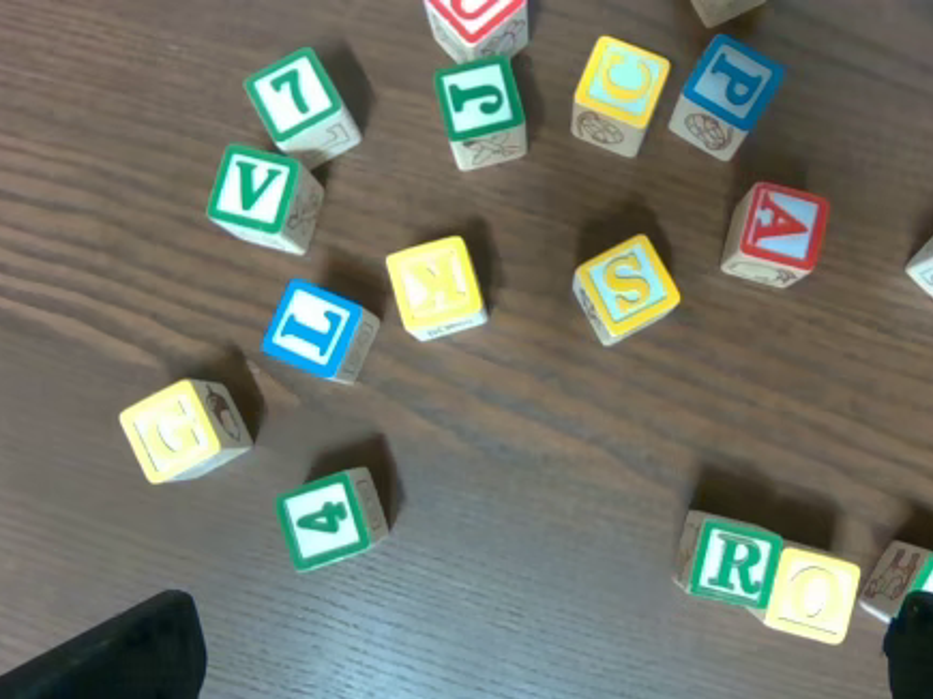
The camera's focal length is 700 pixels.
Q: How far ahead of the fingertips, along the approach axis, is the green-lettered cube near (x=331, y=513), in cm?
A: The green-lettered cube near (x=331, y=513) is 13.7 cm ahead.
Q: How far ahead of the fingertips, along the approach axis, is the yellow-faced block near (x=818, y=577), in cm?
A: The yellow-faced block near (x=818, y=577) is 12.4 cm ahead.
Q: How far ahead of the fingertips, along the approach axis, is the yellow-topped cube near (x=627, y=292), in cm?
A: The yellow-topped cube near (x=627, y=292) is 17.7 cm ahead.
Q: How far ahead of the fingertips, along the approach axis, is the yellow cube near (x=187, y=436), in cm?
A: The yellow cube near (x=187, y=436) is 15.1 cm ahead.
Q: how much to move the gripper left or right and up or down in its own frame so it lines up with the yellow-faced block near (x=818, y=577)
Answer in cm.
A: The sideways and vertical offset from the gripper's axis to the yellow-faced block near (x=818, y=577) is 10.1 cm to the right and 10.0 cm down.
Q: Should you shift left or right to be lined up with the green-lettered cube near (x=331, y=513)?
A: Left, that's it.
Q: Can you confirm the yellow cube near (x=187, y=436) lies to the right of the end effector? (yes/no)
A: no
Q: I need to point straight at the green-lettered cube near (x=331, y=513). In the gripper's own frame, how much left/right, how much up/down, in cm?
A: You'd move 7.6 cm to the left and 8.1 cm down.
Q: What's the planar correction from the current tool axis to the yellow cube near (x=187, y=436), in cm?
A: To center the yellow cube near (x=187, y=436) on the tool axis, the gripper moves 13.0 cm to the left and 5.7 cm down.
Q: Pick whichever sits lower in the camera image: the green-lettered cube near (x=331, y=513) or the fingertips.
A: The fingertips are lower in the camera image.
